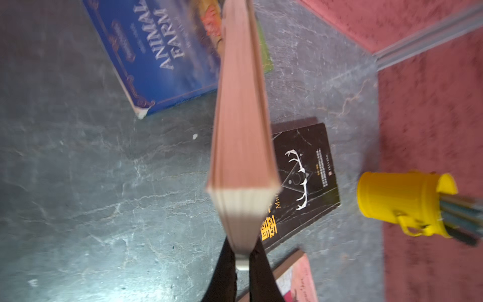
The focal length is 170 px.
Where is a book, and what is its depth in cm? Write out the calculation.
Position in the image: (307, 197)
Edge pixels: (283, 132), (302, 229)
Apparent span = sqrt((302 - 283)^2 + (229 - 132)^2) = 99 px
Real span: about 14.5 cm
Distance = focal length * real span / apparent span = 170 * 14.5 / 99 = 24.9 cm
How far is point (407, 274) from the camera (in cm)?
37.4
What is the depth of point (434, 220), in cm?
25.2
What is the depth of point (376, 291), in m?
0.366
